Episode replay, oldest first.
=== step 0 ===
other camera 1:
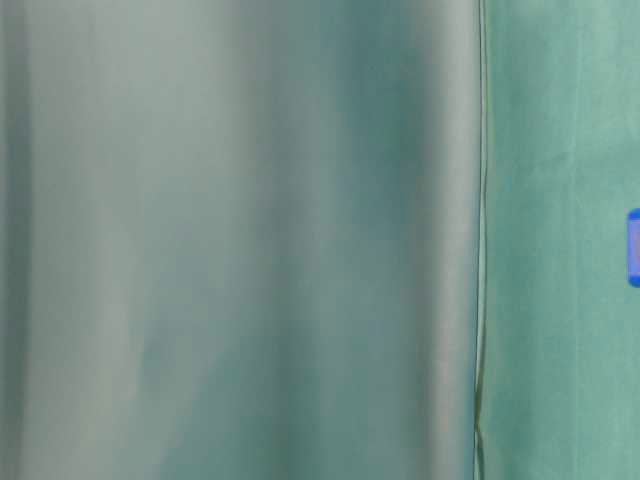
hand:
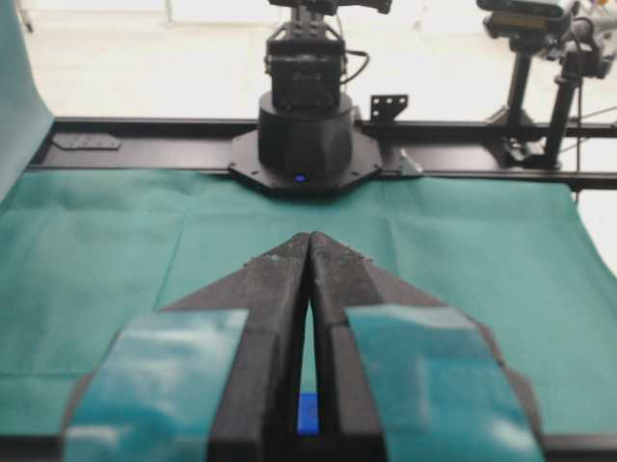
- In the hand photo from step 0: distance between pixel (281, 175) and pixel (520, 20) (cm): 32.2
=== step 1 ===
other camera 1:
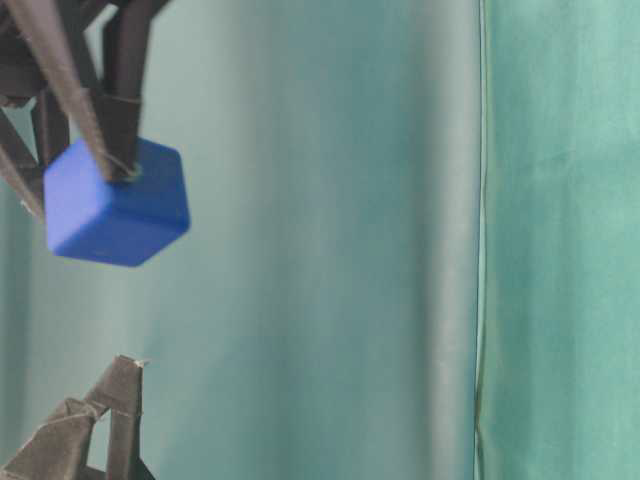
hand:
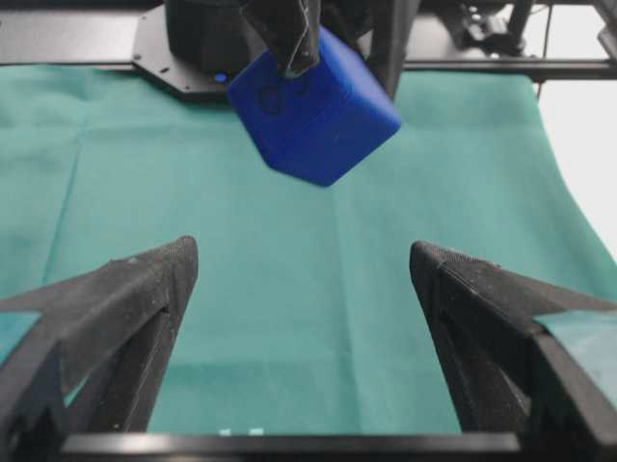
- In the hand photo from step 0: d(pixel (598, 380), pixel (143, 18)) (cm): 388.5
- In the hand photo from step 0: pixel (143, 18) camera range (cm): 363.5
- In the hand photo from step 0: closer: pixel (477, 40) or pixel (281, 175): pixel (281, 175)
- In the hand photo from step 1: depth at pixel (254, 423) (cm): 42.6
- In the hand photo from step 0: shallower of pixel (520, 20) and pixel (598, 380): pixel (598, 380)
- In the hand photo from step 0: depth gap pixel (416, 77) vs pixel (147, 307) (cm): 267.3
